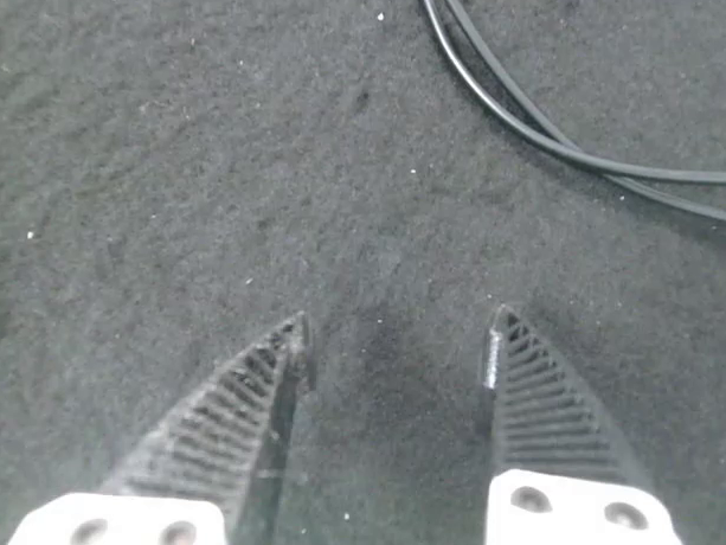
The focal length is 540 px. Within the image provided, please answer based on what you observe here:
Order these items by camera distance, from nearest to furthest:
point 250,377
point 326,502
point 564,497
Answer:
point 564,497 < point 250,377 < point 326,502

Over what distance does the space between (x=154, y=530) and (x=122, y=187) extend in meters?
0.100

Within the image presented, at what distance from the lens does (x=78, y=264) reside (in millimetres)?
144

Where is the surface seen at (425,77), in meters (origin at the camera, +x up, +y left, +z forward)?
(0.054, -0.017, 0.149)

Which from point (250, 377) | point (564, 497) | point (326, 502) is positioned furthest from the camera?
point (326, 502)

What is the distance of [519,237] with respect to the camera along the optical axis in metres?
0.146

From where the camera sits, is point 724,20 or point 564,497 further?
point 724,20

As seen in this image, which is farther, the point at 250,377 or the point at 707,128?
the point at 707,128

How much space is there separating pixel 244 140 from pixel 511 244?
7.8 cm

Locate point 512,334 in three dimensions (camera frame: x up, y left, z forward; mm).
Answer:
(-14, -33, 121)

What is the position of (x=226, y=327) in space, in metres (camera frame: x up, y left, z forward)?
(-0.015, 0.036, 0.143)

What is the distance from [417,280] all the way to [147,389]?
3.02 inches

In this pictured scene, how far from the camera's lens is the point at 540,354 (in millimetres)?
113

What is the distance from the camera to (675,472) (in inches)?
5.59

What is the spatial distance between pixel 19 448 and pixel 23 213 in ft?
0.202

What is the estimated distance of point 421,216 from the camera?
0.146 m

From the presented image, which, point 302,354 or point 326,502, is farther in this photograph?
point 326,502

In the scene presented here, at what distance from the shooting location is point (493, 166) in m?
0.147

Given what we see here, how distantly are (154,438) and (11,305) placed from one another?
3.24 inches

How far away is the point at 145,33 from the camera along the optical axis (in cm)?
14.8

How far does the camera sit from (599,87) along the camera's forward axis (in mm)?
150

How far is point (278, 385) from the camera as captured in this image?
104 mm

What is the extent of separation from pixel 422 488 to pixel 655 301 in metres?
0.079
